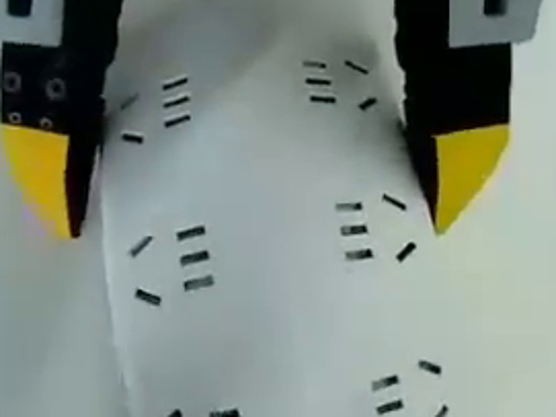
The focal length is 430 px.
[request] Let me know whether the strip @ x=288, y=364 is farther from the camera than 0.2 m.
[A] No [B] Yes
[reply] [A]
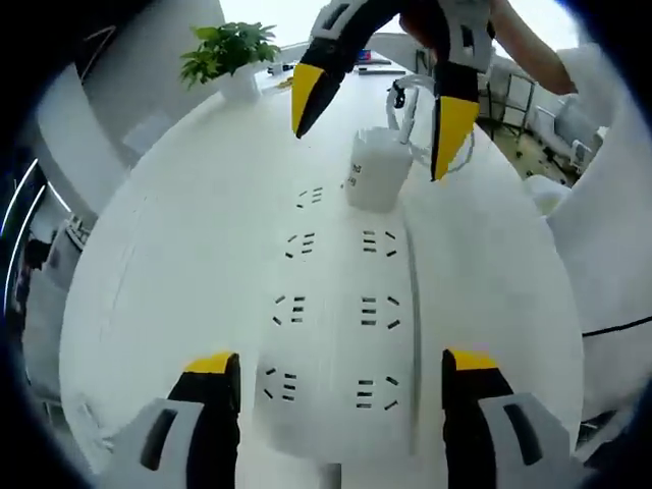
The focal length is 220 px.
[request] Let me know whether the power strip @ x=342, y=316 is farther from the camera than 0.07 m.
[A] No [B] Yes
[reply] [B]
